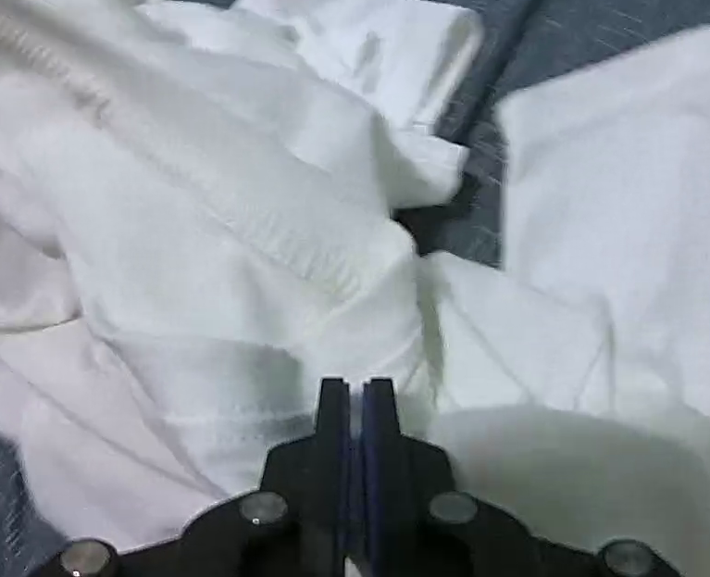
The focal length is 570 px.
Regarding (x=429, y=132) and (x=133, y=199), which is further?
(x=429, y=132)

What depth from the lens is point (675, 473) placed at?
137 mm

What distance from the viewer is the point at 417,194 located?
183 millimetres

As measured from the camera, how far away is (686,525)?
13.2 centimetres

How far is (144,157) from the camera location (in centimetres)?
14.3

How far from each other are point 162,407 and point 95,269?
0.133ft

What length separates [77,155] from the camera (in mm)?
144

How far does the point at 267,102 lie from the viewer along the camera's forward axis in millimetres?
157

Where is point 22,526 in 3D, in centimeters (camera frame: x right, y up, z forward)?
(-14.0, -10.4, 19.8)

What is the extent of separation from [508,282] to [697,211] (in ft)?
0.247

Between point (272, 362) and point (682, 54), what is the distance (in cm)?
18.3

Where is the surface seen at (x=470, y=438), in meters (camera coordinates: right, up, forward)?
(0.030, -0.039, 0.141)

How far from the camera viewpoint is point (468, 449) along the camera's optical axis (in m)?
0.140

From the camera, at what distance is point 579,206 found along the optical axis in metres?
0.177

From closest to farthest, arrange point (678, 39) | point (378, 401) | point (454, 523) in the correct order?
1. point (454, 523)
2. point (378, 401)
3. point (678, 39)

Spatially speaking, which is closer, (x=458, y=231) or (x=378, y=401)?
(x=378, y=401)

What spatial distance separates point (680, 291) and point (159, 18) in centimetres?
19.9

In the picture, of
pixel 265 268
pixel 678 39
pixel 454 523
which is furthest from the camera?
pixel 678 39

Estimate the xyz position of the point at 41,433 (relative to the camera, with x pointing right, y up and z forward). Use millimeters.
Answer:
(-109, -52, 173)

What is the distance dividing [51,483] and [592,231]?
0.204m

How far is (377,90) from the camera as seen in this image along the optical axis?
200 mm

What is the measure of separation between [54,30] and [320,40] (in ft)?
0.356

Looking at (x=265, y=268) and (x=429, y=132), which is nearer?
(x=265, y=268)
